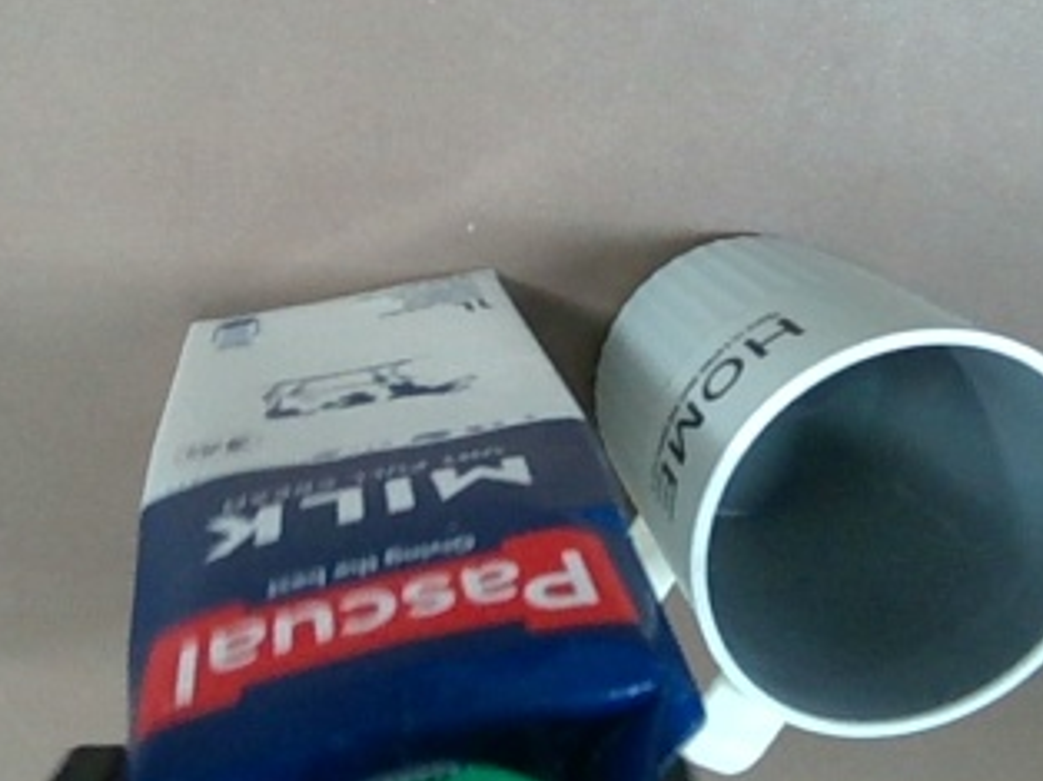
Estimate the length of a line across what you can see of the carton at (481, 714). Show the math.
Real size ≈ 6.3 cm
Edge pixels: (131, 714), (702, 714)
Size in the image = 702 - 131 = 571 px
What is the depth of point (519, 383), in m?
0.22
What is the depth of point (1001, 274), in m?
0.32
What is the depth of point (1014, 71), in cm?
30.5
